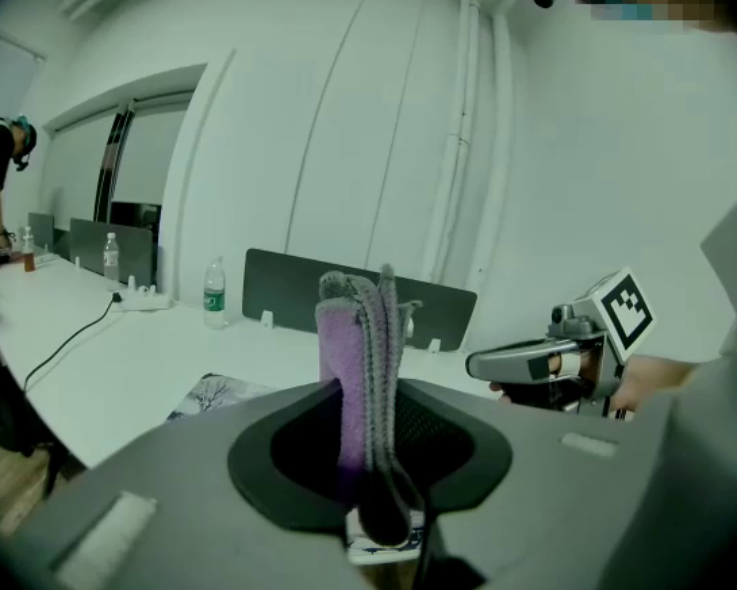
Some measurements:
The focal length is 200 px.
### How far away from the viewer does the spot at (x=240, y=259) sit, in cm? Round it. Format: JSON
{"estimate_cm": 68}

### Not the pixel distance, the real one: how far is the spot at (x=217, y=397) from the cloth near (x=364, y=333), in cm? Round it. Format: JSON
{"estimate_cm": 43}

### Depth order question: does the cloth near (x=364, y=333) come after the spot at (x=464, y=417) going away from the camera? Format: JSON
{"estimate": true}

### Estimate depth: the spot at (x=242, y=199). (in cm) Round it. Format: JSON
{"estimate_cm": 63}

